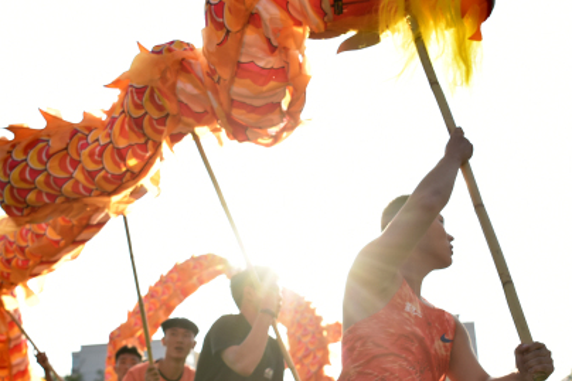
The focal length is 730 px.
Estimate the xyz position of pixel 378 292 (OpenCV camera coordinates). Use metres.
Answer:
(0.27, 0.30, 2.13)

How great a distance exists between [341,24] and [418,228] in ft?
4.03

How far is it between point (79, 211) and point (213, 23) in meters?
1.90

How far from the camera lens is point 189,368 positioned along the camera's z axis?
5233 millimetres

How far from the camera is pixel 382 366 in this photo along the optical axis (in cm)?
205

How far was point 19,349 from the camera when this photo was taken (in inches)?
257

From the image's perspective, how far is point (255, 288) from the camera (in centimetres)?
397

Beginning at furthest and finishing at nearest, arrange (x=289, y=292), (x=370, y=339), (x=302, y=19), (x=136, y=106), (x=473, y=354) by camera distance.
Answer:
(x=289, y=292) → (x=136, y=106) → (x=302, y=19) → (x=473, y=354) → (x=370, y=339)

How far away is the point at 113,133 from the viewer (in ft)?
13.2

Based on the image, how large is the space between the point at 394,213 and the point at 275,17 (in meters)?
1.07

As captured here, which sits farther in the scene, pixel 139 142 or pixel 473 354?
pixel 139 142

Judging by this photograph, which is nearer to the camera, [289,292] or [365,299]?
[365,299]

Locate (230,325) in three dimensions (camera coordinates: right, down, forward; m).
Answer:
(-0.29, 0.70, 3.77)

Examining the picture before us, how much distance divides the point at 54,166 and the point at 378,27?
7.82ft

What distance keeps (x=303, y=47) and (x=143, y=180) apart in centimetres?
155

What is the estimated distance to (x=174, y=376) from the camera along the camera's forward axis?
500 cm

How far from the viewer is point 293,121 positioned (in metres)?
3.54

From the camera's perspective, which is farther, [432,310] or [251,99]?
[251,99]

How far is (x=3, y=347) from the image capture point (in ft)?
21.1

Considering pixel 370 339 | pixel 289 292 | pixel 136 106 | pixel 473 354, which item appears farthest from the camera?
pixel 289 292

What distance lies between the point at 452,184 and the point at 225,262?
6420 millimetres

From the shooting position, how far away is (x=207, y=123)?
151 inches

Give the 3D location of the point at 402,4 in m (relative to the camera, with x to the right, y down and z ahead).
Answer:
(0.42, -0.66, 2.63)
